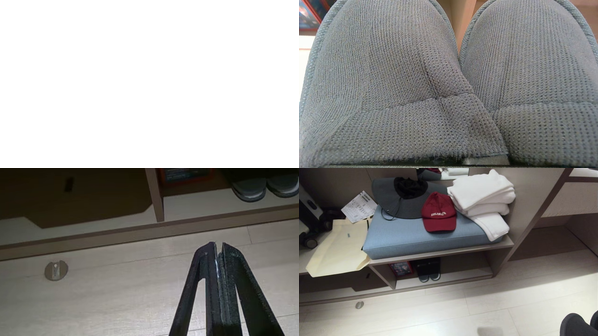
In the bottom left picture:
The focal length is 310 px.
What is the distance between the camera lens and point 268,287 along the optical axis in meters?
0.710

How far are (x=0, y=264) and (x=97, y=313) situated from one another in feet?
0.963

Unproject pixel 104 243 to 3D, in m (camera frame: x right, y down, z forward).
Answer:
(-0.112, -0.020, 0.808)

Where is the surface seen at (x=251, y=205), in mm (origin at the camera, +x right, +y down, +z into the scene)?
(250, -114, 733)

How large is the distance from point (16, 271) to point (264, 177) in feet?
2.173

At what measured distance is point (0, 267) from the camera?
0.836 metres

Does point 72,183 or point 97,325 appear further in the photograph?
point 72,183

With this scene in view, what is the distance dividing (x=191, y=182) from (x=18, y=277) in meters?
0.494

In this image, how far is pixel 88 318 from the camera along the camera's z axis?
2.442 feet

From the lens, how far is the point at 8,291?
80.4 centimetres

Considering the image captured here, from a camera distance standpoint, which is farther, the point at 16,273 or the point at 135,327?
the point at 16,273

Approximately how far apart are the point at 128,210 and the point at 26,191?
0.272 metres

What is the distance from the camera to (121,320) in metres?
0.730

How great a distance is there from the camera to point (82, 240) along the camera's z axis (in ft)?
2.581

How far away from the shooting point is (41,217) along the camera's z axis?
80.1cm

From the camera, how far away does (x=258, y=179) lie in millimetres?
729

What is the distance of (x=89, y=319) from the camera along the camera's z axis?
0.743 metres

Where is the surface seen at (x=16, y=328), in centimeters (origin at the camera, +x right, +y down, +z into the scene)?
(-31.0, 18.1, 76.3)

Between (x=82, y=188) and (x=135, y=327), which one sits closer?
(x=135, y=327)

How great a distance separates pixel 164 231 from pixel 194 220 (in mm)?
82

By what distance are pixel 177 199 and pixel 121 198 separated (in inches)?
5.49
